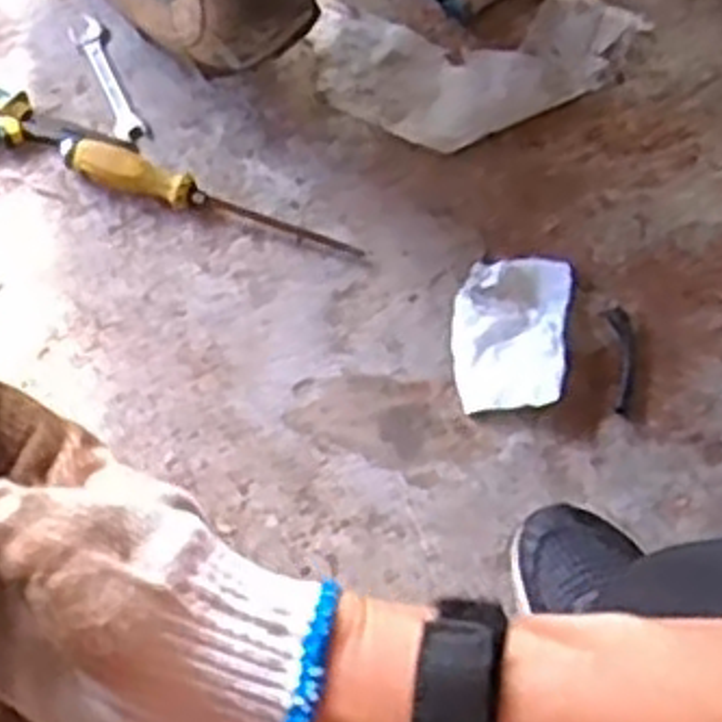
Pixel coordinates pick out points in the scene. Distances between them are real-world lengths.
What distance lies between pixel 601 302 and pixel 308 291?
265 mm

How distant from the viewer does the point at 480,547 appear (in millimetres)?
1011

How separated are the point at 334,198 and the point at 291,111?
0.100 m

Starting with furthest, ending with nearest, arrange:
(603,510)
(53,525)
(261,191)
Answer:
(261,191)
(603,510)
(53,525)

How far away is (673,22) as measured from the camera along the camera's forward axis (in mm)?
1237

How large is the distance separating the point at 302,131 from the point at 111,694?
0.848 metres

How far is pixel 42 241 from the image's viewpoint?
110.1 centimetres

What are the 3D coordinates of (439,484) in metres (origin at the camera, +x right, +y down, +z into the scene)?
(0.066, 0.103, 1.030)

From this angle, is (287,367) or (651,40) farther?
(651,40)

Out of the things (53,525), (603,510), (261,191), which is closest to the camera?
(53,525)

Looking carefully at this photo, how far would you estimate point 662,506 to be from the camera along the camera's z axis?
1037 millimetres

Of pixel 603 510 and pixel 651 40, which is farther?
pixel 651 40

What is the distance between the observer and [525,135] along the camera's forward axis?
1.170 m

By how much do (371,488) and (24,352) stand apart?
32.6 centimetres

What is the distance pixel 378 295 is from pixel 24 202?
338 millimetres

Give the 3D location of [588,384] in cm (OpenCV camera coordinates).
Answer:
(19.9, 2.1, 107.0)

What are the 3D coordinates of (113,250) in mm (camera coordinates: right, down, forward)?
(-226, -101, 1105)

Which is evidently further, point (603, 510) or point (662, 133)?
point (662, 133)

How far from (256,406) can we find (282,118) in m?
0.293

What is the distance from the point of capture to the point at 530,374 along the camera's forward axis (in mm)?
1045

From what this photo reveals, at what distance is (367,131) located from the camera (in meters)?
1.164

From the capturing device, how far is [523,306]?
41.94 inches

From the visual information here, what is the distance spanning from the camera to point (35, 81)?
1167 millimetres
